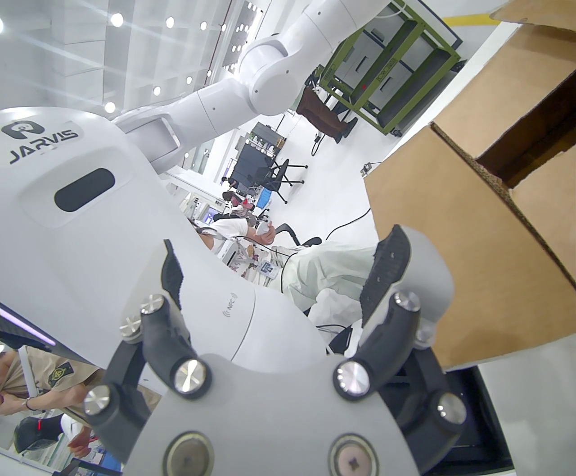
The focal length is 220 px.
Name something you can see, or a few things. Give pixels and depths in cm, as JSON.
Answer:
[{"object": "box", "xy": [472, 253], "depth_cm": 17.1}]

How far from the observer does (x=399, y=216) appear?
0.857 ft

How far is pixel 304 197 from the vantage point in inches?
128.65

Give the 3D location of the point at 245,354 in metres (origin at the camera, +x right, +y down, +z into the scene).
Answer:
(-0.044, 0.172, 0.296)

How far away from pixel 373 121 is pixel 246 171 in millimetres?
2737

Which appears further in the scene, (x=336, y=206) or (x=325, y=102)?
(x=325, y=102)

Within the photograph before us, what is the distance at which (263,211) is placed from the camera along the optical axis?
465.3cm

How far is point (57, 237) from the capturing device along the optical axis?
19.2cm

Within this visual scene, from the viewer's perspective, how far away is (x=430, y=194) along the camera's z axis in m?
0.23

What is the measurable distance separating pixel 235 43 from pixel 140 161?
20.224 ft

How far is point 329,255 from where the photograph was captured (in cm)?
82.6

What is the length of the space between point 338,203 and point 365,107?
0.90 metres

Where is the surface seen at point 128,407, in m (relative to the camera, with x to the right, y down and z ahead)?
(-0.045, 0.053, 0.061)

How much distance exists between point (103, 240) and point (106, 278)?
4.1cm

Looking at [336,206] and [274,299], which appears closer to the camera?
[274,299]

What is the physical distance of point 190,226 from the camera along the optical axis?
343mm

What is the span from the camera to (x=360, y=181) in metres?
2.03

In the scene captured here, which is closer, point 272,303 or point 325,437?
point 325,437
